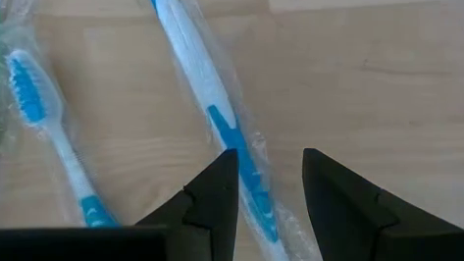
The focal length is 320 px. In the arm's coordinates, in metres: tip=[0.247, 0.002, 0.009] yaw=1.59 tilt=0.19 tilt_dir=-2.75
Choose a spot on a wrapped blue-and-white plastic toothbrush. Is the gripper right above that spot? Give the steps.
Wrapped blue-and-white plastic toothbrush: at (208, 101)
Going straight down, the gripper lands at: (267, 141)
Gap right in the image ≈ -0.025 m
Gap up in the image ≈ 0.016 m
Image right, in the arm's axes = (cos(yaw), sin(yaw)) = (cos(1.59), sin(1.59)) = (-0.019, 1.000)
Image up, in the arm's axes = (-sin(yaw), cos(yaw)) = (-1.000, -0.019)
Move = gap right * image right + gap up * image up = -0.025 * (-0.019, 1.000) + 0.016 * (-1.000, -0.019) = (-0.016, -0.025) m
New position = tip + move = (0.247, 0.002) + (-0.016, -0.025) = (0.231, -0.023) m
Length of the move = sqrt((-0.016)^2 + (-0.025)^2) = 0.030 m
Lined up (within 0.02 m)? 0.030 >= 0.02, so no
